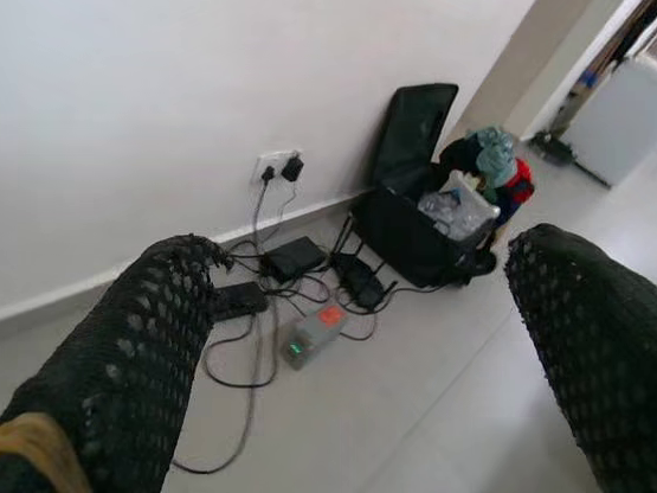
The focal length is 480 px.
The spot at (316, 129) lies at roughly 1116 millimetres from the camera.
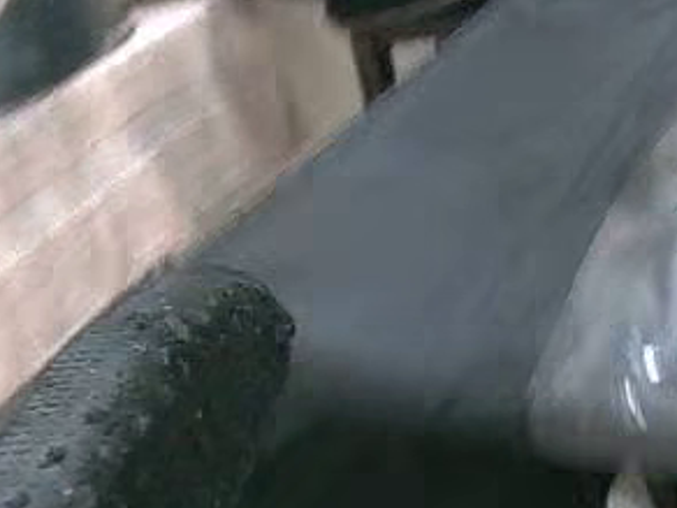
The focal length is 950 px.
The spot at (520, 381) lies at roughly 272 millimetres from the camera.
